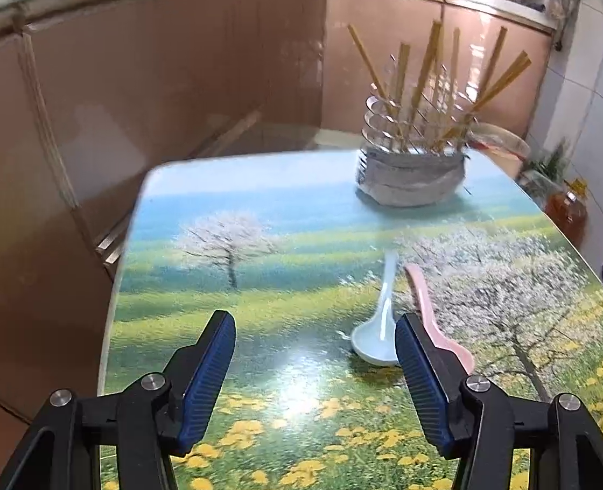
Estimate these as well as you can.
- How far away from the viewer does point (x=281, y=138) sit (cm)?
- Approximately 100 cm.
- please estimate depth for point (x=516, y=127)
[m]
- Approximately 1.10 m.
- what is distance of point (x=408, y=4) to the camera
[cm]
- Estimated at 93 cm.
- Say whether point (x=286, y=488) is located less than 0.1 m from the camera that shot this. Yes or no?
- no
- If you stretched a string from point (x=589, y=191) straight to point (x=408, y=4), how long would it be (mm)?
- That's roughly 920 mm.
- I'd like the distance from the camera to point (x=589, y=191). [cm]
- Roughly 77 cm from the viewpoint.
